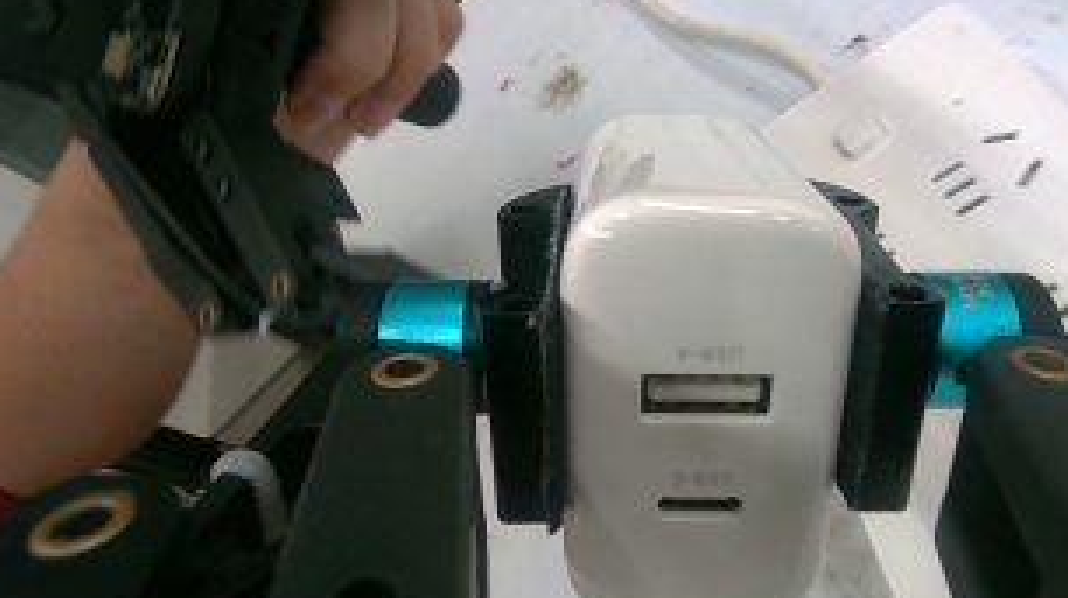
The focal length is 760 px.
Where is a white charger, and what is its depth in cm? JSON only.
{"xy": [709, 253], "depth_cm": 8.1}
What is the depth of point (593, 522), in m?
0.09
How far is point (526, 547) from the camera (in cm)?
25.6
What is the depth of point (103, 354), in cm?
30.1
